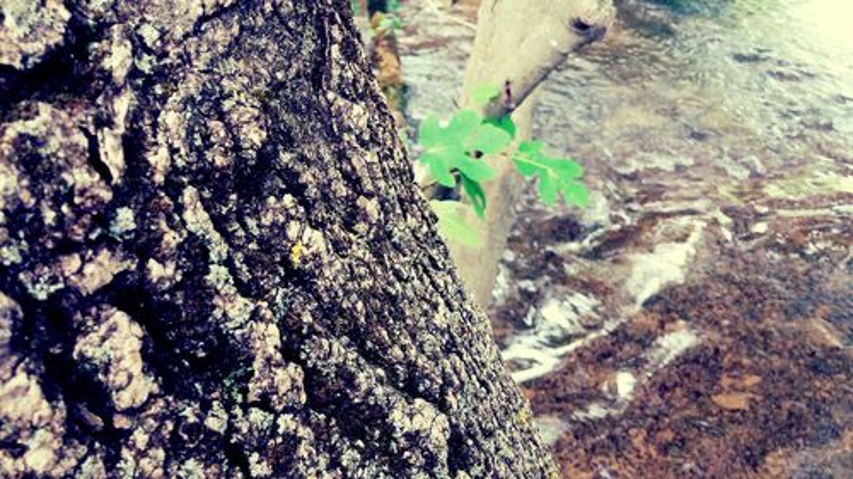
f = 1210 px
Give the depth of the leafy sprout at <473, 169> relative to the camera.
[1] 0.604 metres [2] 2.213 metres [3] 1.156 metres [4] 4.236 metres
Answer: [3]
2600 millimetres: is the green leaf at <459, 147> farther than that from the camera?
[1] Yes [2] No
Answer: [2]
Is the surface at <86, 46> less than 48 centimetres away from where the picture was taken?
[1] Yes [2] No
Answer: [2]
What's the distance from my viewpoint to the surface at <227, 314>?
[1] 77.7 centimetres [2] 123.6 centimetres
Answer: [1]
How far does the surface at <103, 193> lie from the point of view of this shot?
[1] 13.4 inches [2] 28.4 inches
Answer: [2]
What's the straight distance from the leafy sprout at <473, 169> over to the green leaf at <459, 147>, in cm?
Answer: 2.5 centimetres.
